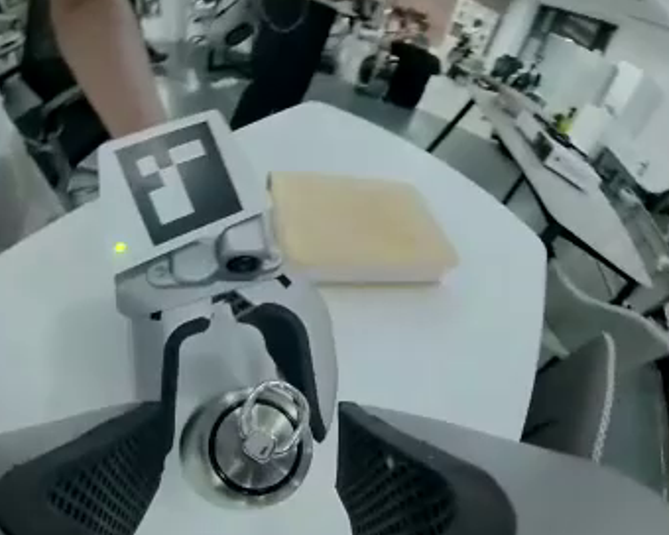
- How far into the scene is the spot at pixel (416, 307), counting from the camera?
- Around 0.368 meters
- Estimate the true distance between the spot at pixel (416, 364) and the spot at pixel (317, 335).
- Around 0.186 meters
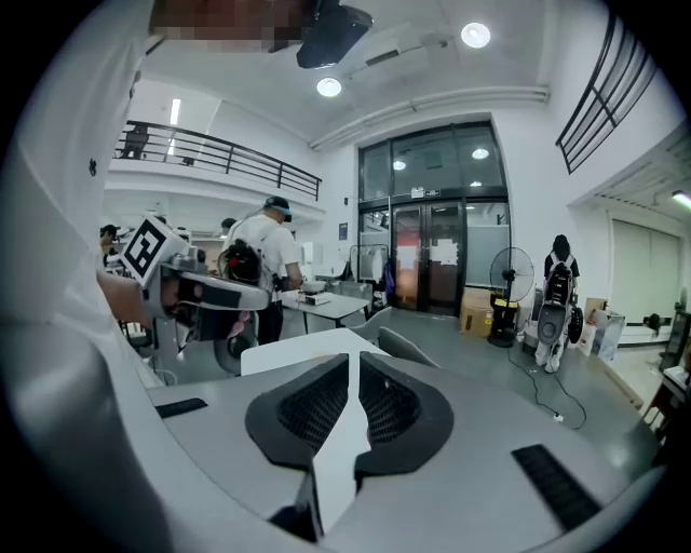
- How far into the scene is the spot at pixel (438, 253), counting from the camera?
- Around 3.165 meters
- Estimate the true distance between the spot at pixel (438, 253) and the spot at pixel (425, 333).
- Around 1.684 meters
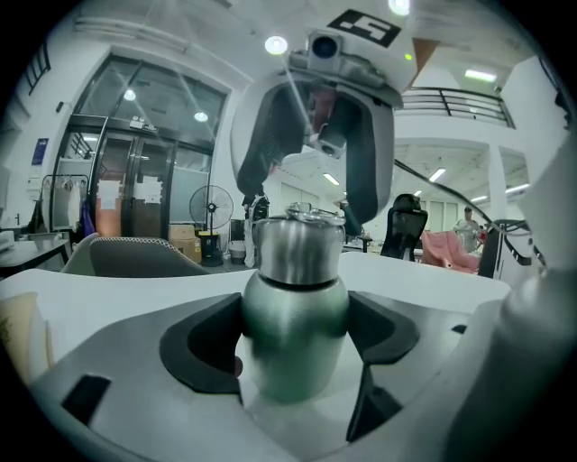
- How far into the scene is the metal travel cup @ (294, 316), counting from the camera?
- Around 0.064 meters
- Estimate the true distance between the spot at pixel (311, 231) and the metal travel cup @ (294, 316).
- Around 0.045 meters
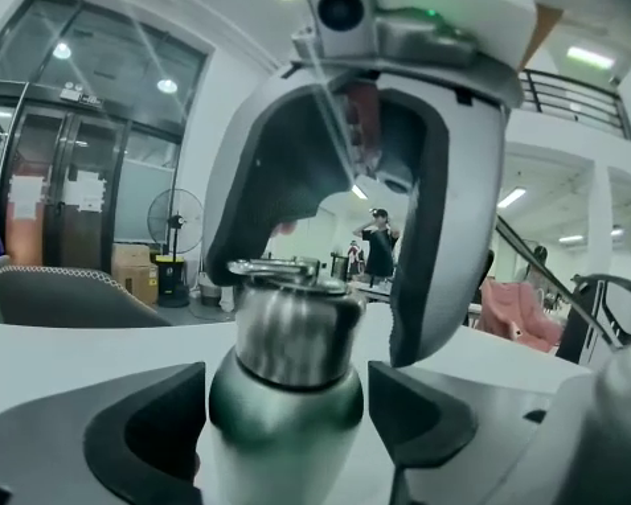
- How far into the scene is the spot at pixel (151, 189), counting from the camera?
- Around 2.379 meters
- Estimate the true distance between the spot at pixel (171, 259) and the spot at pixel (230, 220).
- Around 2.869 meters
